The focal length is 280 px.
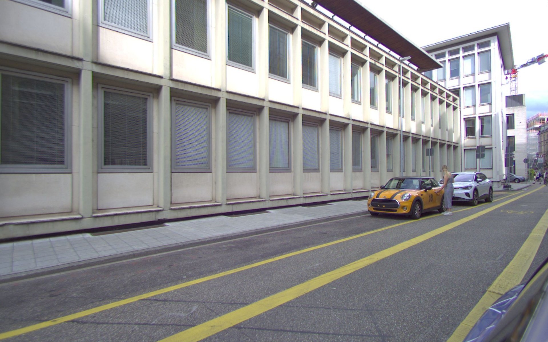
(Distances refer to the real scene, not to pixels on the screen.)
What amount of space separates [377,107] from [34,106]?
16530mm

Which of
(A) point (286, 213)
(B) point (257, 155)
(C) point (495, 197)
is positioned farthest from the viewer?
(C) point (495, 197)

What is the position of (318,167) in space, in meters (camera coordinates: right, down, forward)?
(2.25, -0.01, 13.34)

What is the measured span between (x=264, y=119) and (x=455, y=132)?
23823 mm

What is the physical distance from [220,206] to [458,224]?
7177 millimetres

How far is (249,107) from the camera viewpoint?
10.7m

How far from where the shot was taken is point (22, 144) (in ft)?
30.2

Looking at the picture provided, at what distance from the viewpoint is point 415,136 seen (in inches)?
825

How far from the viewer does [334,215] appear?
968 centimetres

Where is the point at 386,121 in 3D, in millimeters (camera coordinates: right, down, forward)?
(7153, -2727, 17401)

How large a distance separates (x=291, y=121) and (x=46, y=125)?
8.94 meters

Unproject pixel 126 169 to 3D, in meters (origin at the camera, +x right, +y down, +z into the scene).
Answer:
(-3.96, 0.04, 7.77)

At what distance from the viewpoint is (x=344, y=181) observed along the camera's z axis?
14.8 metres

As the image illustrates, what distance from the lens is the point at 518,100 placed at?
48.4 metres

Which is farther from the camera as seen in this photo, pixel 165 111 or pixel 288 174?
pixel 288 174

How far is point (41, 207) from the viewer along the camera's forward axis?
6.55m

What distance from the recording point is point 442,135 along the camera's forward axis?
2515 cm

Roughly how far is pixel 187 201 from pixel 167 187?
966 millimetres

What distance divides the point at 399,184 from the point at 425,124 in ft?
44.1

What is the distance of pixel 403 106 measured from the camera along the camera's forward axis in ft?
66.2

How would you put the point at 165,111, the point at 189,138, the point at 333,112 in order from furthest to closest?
the point at 333,112 > the point at 189,138 > the point at 165,111

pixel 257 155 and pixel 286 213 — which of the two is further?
pixel 257 155

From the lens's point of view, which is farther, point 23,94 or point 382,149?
point 382,149
